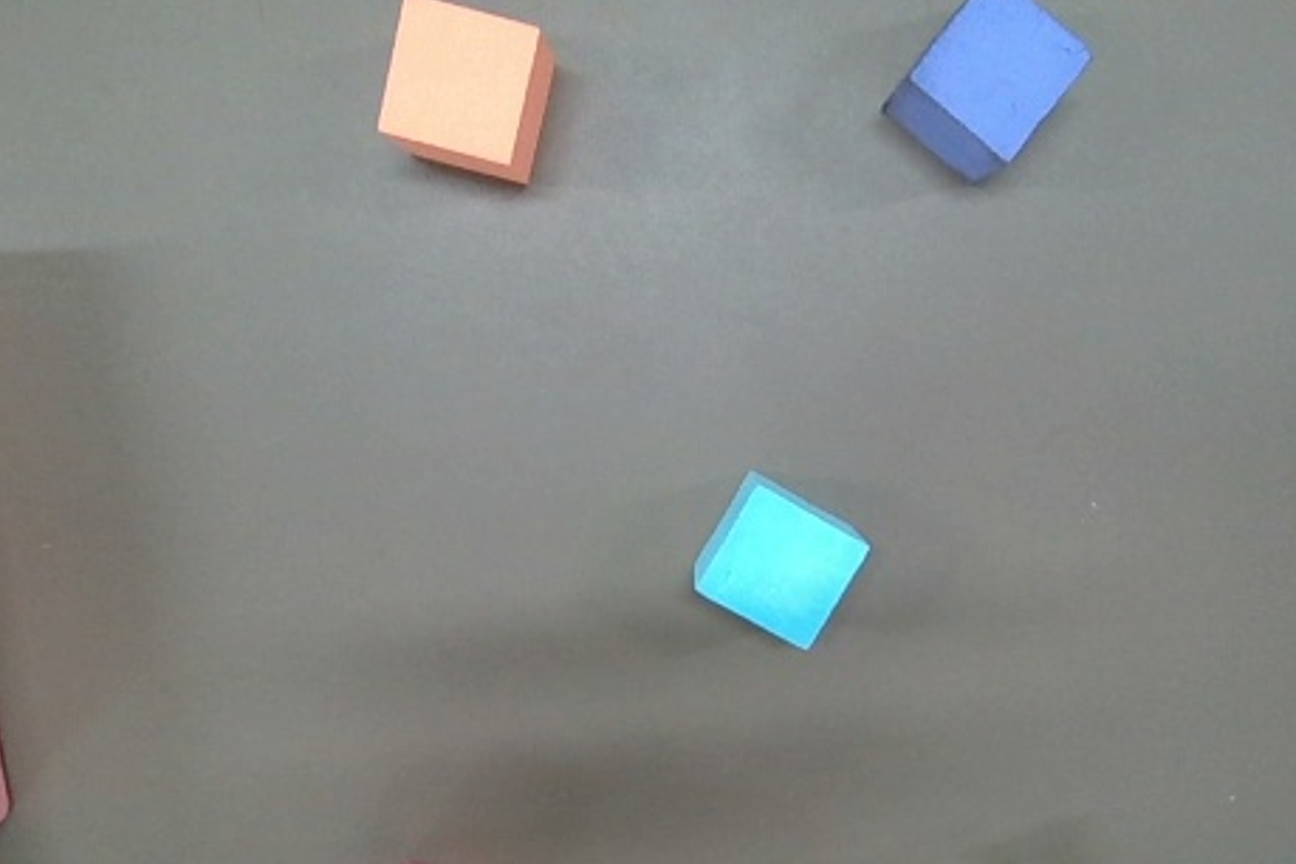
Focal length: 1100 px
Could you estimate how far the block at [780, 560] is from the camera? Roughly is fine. 51 centimetres
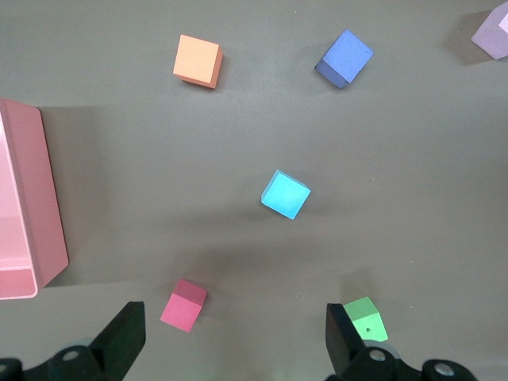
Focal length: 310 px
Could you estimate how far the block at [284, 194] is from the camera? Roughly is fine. 51 centimetres
